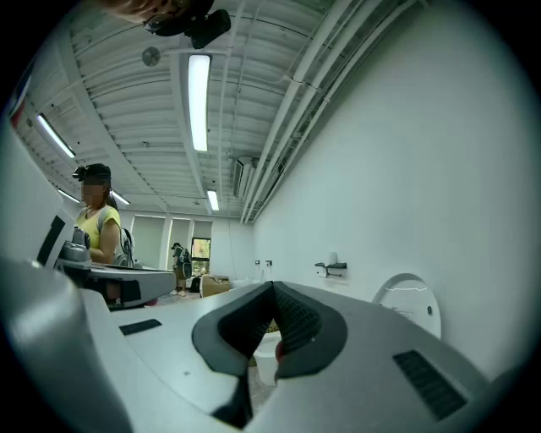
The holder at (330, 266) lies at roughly 1.0 m from the camera.
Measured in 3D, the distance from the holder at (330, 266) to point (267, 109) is 2.2 m.
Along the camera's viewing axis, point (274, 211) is 3.0 m out.
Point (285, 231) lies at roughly 2.3 m from the camera.
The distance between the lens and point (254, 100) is 1.4 m.
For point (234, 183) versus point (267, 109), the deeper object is point (234, 183).
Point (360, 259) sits 0.8 m from the camera.
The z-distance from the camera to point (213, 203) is 3.6 m.
